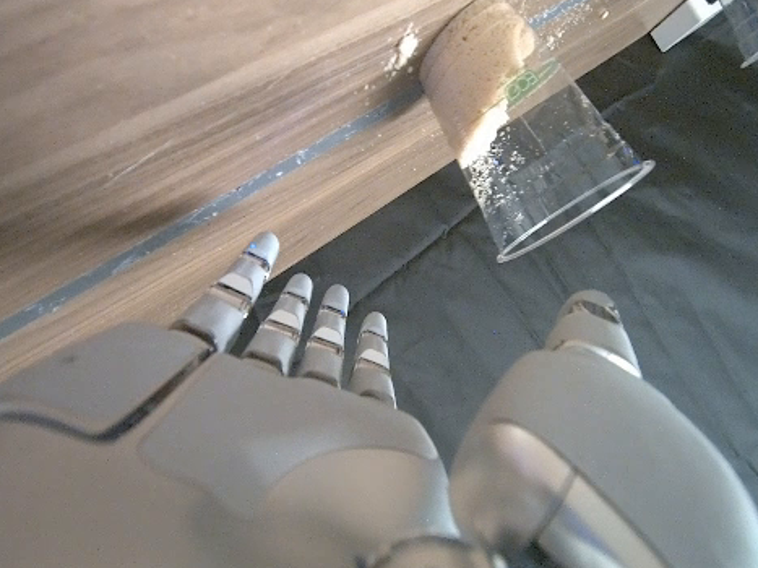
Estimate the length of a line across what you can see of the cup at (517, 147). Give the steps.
Real size ≈ 12.8 cm
Opposite edges: (428, 49), (583, 220)
Size in the image = √((583 − 428)² + (220 − 49)²) = 231 px
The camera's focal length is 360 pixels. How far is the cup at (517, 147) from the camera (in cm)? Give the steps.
Distance = focal length × real size / size in the image = 360 × 12.8 / 231 = 19.9 cm
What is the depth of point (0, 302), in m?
0.165
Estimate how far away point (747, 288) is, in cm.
65.7
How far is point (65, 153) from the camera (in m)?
0.120
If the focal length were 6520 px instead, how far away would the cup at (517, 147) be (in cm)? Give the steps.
Distance = focal length × real size / size in the image = 6520 × 12.8 / 231 = 361.3 cm
